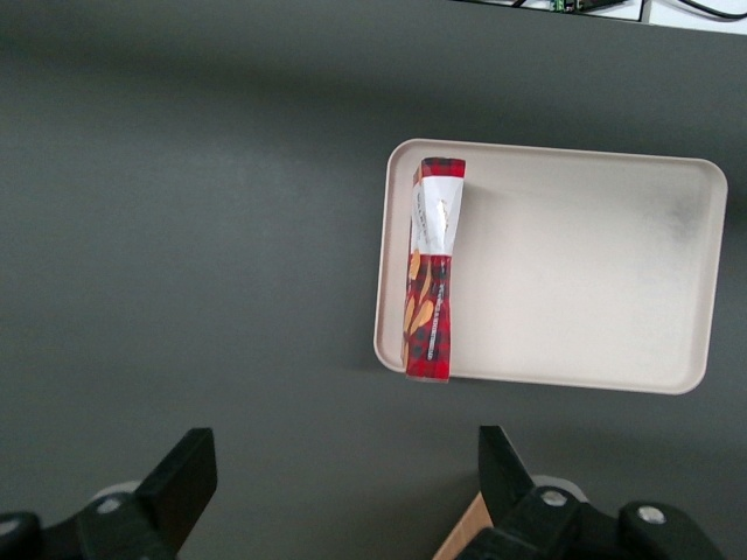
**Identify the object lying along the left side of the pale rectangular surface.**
It is a long, narrow package with a red and black plaid pattern and a white section.

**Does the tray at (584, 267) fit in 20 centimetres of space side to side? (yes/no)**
No

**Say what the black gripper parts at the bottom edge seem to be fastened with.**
metal screws or bolts

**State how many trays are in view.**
There is one tray.

